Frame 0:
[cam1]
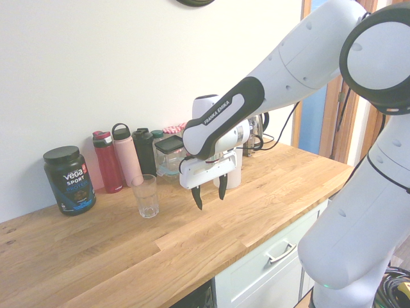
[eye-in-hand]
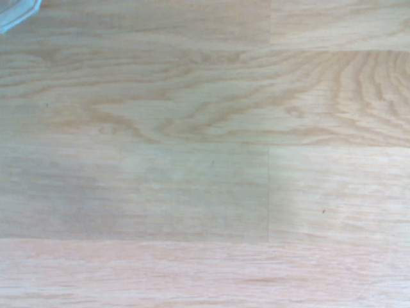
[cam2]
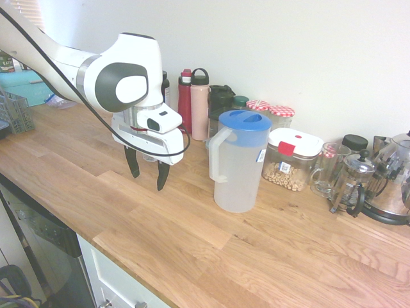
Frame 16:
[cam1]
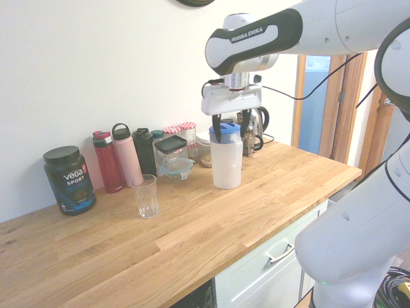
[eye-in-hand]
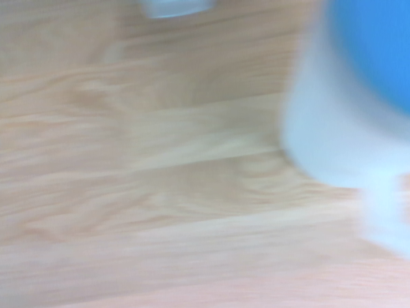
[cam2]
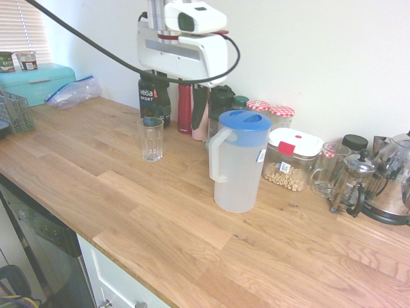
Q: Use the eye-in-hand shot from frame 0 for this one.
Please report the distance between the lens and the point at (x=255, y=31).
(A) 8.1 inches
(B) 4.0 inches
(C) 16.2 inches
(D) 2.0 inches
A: (A)
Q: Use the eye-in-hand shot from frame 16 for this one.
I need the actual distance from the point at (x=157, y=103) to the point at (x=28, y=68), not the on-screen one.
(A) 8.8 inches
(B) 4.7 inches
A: (B)
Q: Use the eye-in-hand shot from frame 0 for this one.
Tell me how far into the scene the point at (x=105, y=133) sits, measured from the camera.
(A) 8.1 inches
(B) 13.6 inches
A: (A)
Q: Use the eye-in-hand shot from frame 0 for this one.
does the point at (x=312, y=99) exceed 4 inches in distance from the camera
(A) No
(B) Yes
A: (B)
